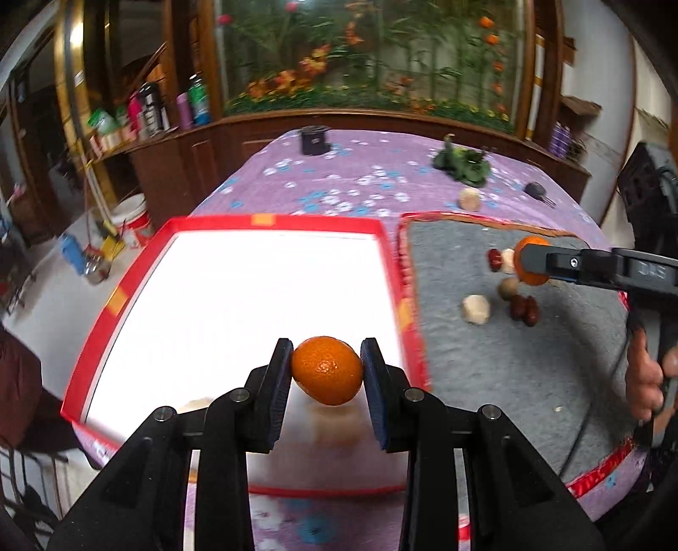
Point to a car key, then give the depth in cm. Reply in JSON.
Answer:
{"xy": [536, 190], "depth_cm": 41.8}

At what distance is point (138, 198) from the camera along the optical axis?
4.835 feet

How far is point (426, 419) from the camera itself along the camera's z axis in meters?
0.064

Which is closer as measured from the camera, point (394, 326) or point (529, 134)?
point (394, 326)

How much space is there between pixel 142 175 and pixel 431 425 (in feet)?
5.993

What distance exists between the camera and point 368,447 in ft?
0.450

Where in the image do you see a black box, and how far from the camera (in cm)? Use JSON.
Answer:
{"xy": [315, 140], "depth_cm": 51.5}

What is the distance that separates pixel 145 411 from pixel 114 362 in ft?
0.206

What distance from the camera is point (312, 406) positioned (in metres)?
0.157

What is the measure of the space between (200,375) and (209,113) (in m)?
1.520

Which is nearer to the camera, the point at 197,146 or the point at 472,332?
the point at 472,332

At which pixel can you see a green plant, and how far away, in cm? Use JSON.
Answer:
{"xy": [462, 163], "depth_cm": 42.4}

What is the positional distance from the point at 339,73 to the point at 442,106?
0.591 metres

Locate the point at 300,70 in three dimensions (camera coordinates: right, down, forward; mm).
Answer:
(-132, -1082, 1045)

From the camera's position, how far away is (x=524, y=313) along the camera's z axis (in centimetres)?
20.0

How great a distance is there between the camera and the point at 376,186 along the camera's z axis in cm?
41.4

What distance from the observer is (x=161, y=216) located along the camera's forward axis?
1488mm

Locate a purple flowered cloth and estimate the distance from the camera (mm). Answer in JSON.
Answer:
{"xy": [339, 186], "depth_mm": 415}

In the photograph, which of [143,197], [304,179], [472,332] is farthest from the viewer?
[143,197]

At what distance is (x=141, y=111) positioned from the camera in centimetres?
115.9

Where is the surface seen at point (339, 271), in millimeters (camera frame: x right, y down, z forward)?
(14, -6, 255)

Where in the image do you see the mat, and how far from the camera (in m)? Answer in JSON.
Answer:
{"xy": [487, 360], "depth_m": 0.179}

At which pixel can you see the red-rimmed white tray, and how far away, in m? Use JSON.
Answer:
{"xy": [127, 292], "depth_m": 0.208}
